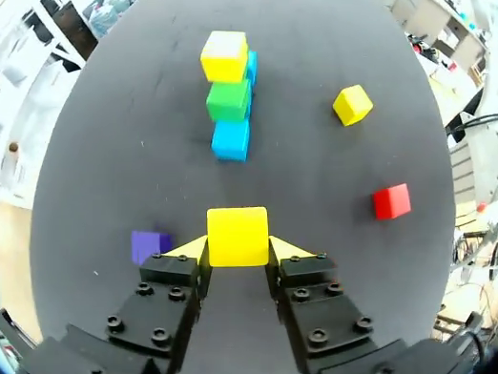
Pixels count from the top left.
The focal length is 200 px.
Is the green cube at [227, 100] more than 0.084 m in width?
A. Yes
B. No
B. No
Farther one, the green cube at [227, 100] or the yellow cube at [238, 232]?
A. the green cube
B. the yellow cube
A. the green cube
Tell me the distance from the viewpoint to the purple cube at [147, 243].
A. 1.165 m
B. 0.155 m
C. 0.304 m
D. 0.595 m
B. 0.155 m
